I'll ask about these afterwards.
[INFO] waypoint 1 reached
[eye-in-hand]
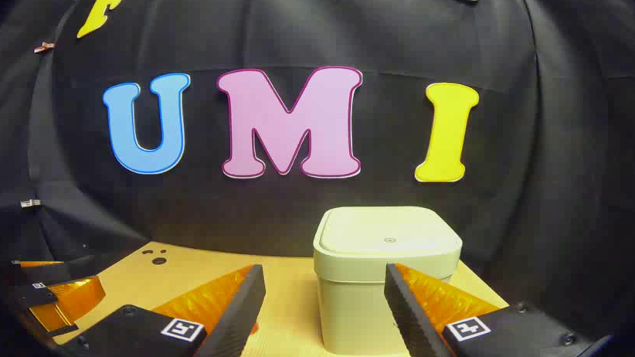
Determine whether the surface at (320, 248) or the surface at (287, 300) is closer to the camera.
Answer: The surface at (320, 248) is in front.
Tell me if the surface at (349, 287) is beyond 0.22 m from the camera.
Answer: Yes.
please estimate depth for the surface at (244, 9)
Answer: About 0.457 m from the camera.
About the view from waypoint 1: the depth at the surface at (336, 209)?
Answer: Somewhere near 0.460 m.
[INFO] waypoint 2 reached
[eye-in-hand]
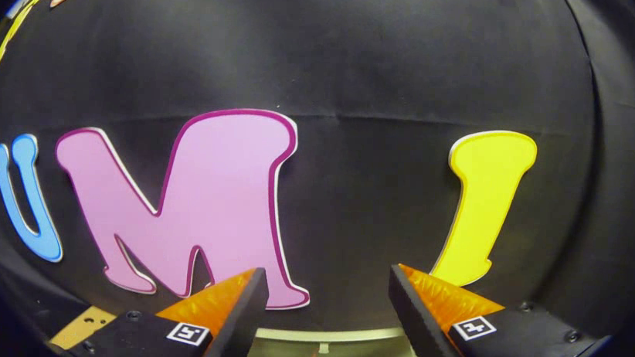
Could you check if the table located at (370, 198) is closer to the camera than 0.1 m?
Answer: No.
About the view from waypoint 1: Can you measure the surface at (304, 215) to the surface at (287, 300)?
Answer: Just about 0.272 m.
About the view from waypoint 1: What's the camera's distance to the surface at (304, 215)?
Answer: 0.686 m.
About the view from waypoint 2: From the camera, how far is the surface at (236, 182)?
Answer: Approximately 0.237 m.
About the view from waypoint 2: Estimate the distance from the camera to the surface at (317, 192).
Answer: The depth is 0.249 m.
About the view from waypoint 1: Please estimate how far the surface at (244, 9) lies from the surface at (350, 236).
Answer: Somewhere around 0.617 m.
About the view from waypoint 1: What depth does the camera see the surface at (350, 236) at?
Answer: Close to 0.333 m.
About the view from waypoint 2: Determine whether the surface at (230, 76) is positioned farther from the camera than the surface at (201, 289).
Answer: No.
